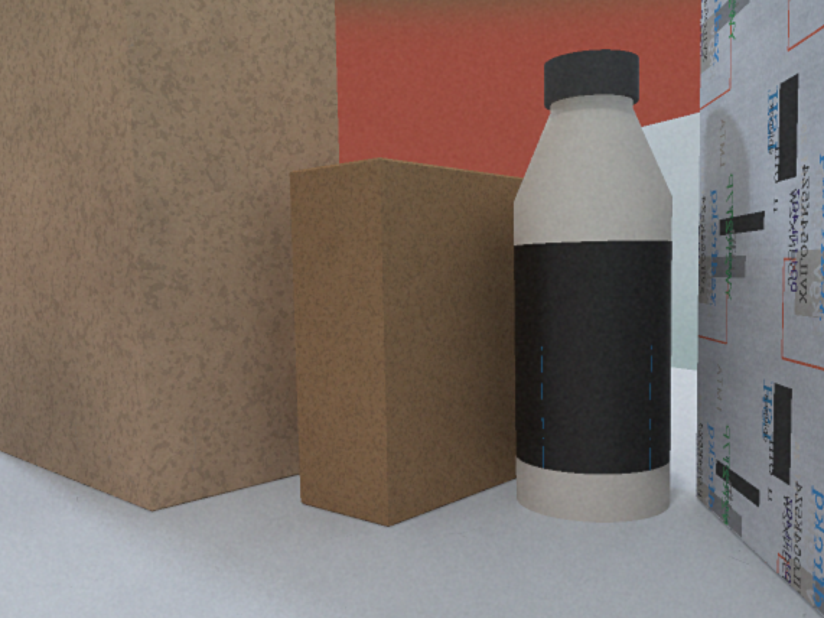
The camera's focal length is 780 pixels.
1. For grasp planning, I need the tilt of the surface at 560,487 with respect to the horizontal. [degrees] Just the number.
90
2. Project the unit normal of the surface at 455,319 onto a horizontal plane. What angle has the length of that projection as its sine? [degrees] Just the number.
90
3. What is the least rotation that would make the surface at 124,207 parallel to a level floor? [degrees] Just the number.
90
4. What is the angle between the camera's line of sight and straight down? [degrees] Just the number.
87
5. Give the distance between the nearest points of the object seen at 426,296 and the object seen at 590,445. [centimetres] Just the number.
0.9
